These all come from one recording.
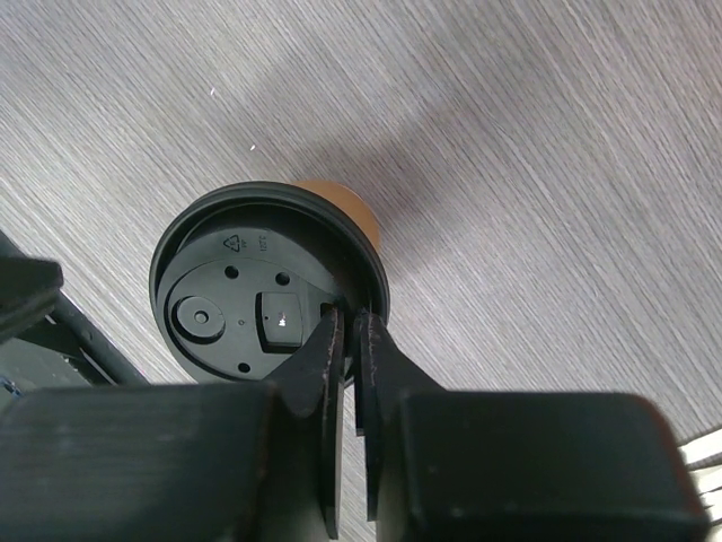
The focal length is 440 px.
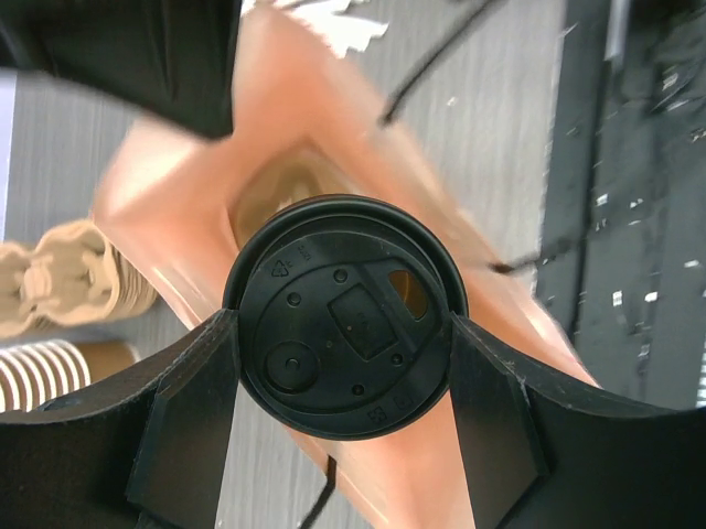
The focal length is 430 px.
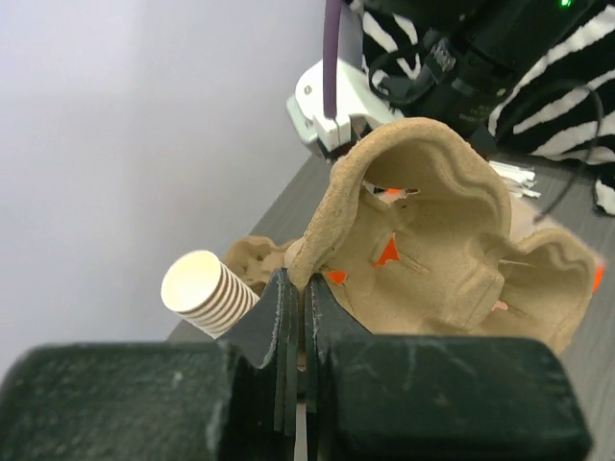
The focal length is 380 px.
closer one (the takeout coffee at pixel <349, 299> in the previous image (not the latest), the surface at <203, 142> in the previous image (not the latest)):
takeout coffee at pixel <349, 299> in the previous image (not the latest)
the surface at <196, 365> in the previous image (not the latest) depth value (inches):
3.8
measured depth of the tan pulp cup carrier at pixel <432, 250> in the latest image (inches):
6.7
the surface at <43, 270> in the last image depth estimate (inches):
22.5
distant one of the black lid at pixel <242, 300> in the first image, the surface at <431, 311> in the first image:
surface at <431, 311> in the first image
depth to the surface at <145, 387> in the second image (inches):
3.1
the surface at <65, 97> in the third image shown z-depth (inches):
20.7
